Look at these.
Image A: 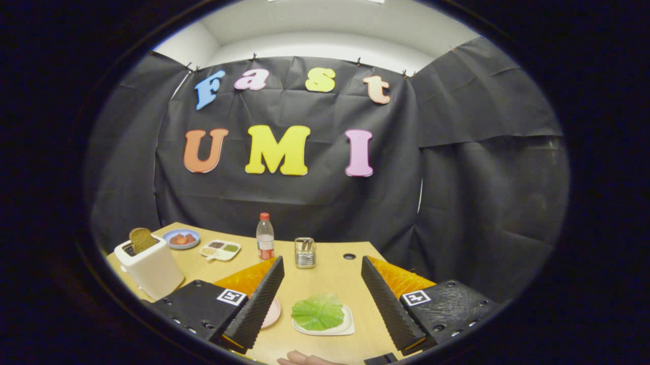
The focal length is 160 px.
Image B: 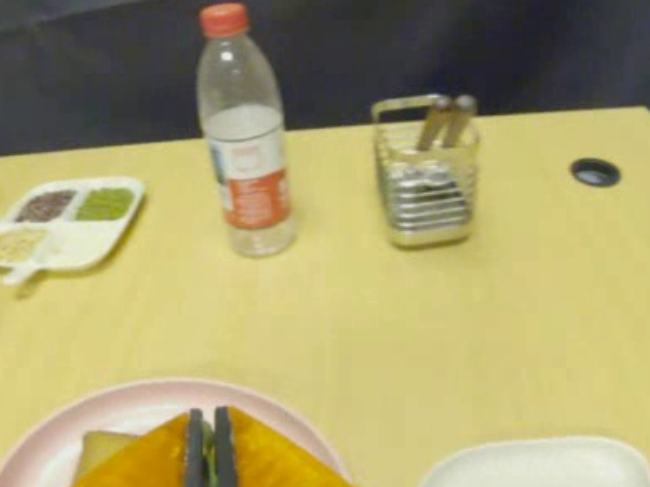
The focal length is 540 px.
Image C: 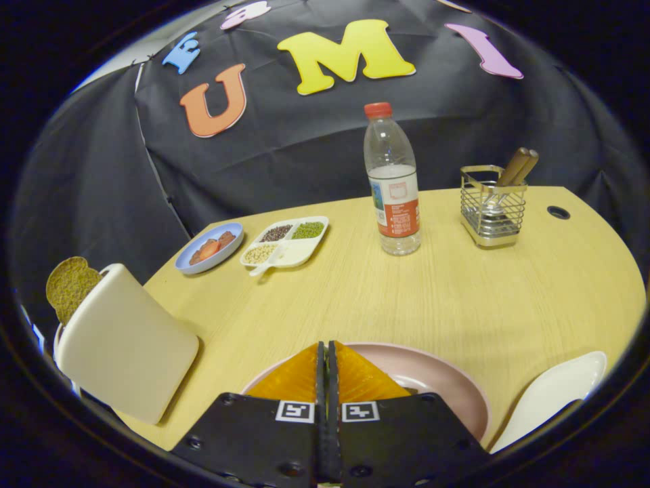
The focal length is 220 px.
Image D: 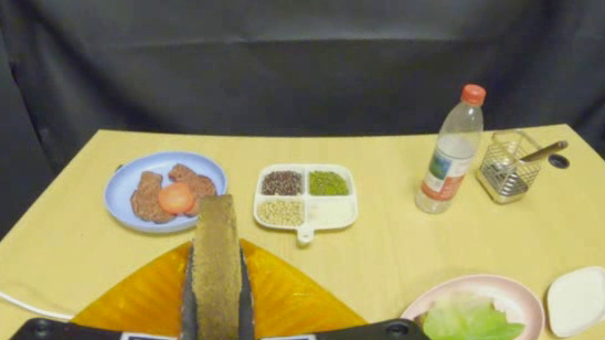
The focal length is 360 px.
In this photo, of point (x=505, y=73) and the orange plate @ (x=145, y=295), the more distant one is point (x=505, y=73).
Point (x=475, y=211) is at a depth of 56 centimetres.
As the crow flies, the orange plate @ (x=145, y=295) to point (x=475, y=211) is 58 centimetres.
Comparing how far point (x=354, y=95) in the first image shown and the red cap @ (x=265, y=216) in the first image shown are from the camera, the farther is point (x=354, y=95) in the first image shown.
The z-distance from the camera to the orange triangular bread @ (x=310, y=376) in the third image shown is 9 centimetres.
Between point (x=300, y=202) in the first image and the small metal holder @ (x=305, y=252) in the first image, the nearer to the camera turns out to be the small metal holder @ (x=305, y=252) in the first image.
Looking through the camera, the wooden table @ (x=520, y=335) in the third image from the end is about 37 centimetres away.
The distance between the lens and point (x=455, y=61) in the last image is 79 centimetres.
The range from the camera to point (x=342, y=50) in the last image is 75 centimetres.
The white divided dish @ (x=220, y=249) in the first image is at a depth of 52 centimetres.
